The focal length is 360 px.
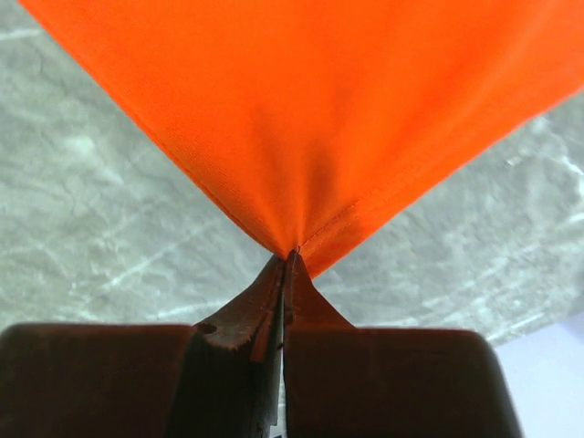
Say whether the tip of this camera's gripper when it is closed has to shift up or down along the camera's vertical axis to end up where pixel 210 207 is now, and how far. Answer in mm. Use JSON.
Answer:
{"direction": "up", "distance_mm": 22}

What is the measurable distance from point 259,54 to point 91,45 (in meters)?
0.047

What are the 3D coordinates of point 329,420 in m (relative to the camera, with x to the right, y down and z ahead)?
(0.002, 0.016, 0.029)

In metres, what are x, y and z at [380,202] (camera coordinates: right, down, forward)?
(0.037, -0.007, 0.161)

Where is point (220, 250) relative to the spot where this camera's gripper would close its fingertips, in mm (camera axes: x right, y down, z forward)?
(-32, -3, 19)

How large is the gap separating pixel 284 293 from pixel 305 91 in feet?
0.216

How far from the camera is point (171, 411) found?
3.0cm

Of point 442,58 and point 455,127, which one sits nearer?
point 442,58

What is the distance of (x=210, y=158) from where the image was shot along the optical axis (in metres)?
0.130

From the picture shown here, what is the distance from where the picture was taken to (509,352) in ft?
1.245

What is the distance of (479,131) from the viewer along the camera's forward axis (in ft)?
0.491

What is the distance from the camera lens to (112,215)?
0.141m

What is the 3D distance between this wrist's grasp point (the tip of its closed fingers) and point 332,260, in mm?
42

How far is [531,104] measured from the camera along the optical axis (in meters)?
0.149

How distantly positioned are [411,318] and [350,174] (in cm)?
16.4

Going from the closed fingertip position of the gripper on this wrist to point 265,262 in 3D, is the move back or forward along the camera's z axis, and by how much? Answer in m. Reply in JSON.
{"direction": "forward", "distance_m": 0.033}

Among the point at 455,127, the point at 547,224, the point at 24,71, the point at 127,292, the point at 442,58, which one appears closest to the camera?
the point at 24,71

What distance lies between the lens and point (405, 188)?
6.27 inches

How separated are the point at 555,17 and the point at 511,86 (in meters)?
0.024

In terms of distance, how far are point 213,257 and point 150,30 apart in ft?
0.332

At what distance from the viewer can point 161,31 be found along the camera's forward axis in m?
0.100

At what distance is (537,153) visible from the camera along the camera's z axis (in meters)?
0.173

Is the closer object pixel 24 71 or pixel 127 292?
pixel 24 71

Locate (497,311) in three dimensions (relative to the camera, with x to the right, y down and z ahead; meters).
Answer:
(0.165, 0.079, 0.296)

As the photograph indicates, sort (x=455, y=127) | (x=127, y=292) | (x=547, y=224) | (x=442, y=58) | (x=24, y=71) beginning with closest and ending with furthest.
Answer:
(x=24, y=71), (x=442, y=58), (x=455, y=127), (x=127, y=292), (x=547, y=224)

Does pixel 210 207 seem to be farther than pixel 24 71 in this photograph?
Yes

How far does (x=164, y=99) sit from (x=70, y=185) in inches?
1.94
